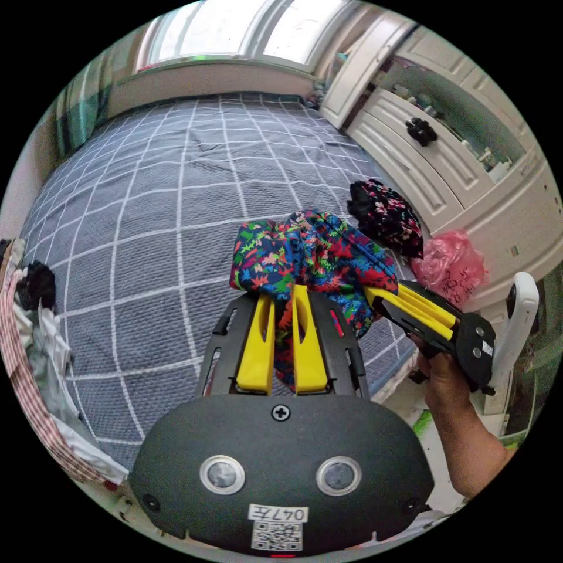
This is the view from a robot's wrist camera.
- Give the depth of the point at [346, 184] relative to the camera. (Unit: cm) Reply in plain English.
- The estimated depth of the point at [346, 184] from the camera is 61.6 centimetres.
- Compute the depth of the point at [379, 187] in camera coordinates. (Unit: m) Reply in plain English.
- In camera coordinates, the point at [379, 187] has a depth of 0.562 metres.
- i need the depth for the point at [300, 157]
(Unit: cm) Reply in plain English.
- Along the camera's viewing axis, the point at [300, 157] is 57.8 centimetres out.
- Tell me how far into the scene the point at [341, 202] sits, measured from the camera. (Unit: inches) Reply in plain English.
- The point at [341, 202] sits 21.4 inches from the camera.
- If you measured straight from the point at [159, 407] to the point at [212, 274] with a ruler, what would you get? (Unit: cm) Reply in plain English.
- The straight-line distance between the point at [159, 407] and the point at [212, 274] is 29.4 centimetres.
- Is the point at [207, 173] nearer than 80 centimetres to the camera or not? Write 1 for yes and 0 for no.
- 1
